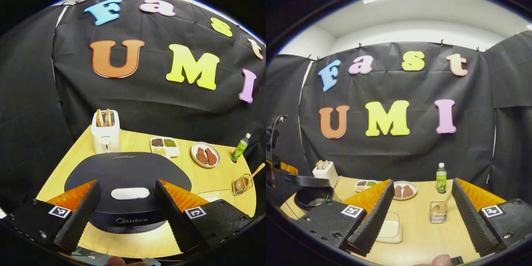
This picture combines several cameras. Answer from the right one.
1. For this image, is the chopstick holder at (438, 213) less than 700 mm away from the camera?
Yes.
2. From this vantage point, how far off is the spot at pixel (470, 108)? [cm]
85.7 cm.
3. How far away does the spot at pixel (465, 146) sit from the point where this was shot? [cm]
87.5 cm.
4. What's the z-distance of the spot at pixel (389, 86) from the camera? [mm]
913 mm.
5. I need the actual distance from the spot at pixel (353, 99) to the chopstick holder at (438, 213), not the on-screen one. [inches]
40.8 in.
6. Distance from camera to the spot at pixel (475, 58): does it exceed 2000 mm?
No.
